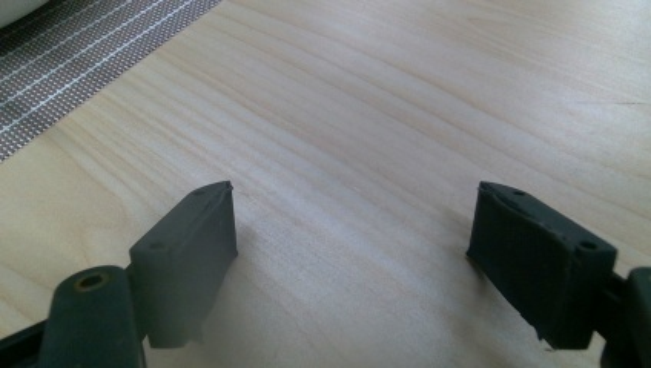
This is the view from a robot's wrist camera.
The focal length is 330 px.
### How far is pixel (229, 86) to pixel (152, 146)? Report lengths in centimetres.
They're about 3.9 cm apart.

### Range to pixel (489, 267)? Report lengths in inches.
About 3.6 in.

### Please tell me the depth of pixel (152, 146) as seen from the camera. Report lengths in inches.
I'd estimate 4.8 in.

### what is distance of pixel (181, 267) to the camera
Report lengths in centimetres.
I'd say 6.2 cm.

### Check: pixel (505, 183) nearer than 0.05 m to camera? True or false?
False

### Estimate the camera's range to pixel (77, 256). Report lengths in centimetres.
Somewhere near 10.2 cm.

